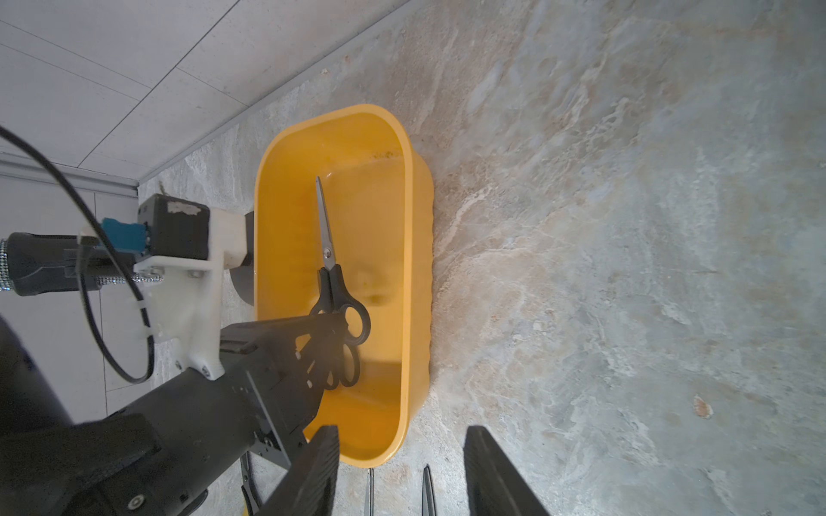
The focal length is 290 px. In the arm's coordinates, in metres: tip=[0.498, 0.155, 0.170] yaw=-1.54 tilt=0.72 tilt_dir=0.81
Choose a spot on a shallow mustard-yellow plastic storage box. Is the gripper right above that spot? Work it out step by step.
Shallow mustard-yellow plastic storage box: at (351, 147)
Going straight down, the gripper lands at: (504, 348)
Error right in the image ≈ -0.128 m
Error up in the image ≈ 0.162 m
Image right, in the arm's axes = (cos(yaw), sin(yaw)) = (cos(-1.54), sin(-1.54)) = (0.031, -1.000)
Image up, in the arm's axes = (-sin(yaw), cos(yaw)) = (1.000, 0.031)
Move = error right × image right + error up × image up = -0.128 × (0.031, -1.000) + 0.162 × (1.000, 0.031) = (0.158, 0.133) m
Goal = tip + move = (0.498, 0.155) + (0.158, 0.133) = (0.656, 0.288) m
Length of the move = √(0.158² + 0.133²) = 0.207 m
Lined up (within 0.02 m)? 0.207 ≥ 0.02, so no
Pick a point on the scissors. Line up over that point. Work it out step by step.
Scissors: at (337, 299)
Going straight down, the gripper lands at: (504, 348)
Error right in the image ≈ -0.121 m
Error up in the image ≈ 0.033 m
Image right, in the arm's axes = (cos(yaw), sin(yaw)) = (cos(-1.54), sin(-1.54)) = (0.031, -1.000)
Image up, in the arm's axes = (-sin(yaw), cos(yaw)) = (1.000, 0.031)
Move = error right × image right + error up × image up = -0.121 × (0.031, -1.000) + 0.033 × (1.000, 0.031) = (0.029, 0.122) m
Goal = tip + move = (0.498, 0.155) + (0.029, 0.122) = (0.527, 0.277) m
Length of the move = √(0.029² + 0.122²) = 0.125 m
Lined up already (within 0.02 m)? 0.125 ≥ 0.02, so no
